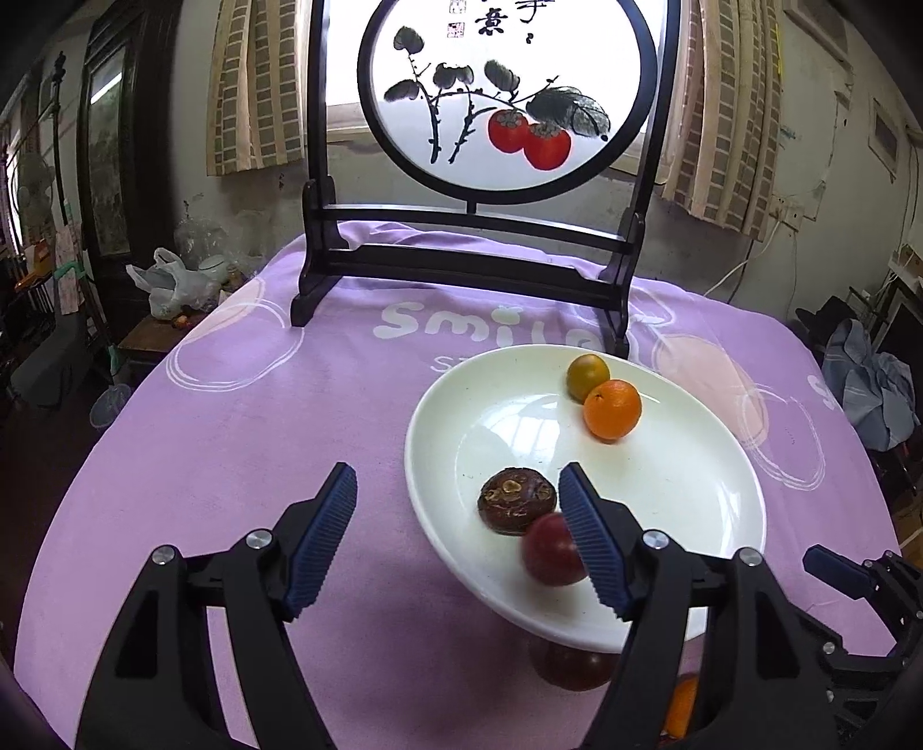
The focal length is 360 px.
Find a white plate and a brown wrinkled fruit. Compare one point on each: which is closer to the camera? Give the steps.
White plate: pixel (501, 409), depth ≈ 27.1 cm
Brown wrinkled fruit: pixel (514, 498), depth ≈ 17.9 cm
Comparison: 17.9 < 27.1
Closer to the camera: brown wrinkled fruit
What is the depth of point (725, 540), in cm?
17.5
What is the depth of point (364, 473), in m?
0.226
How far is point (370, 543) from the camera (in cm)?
19.2
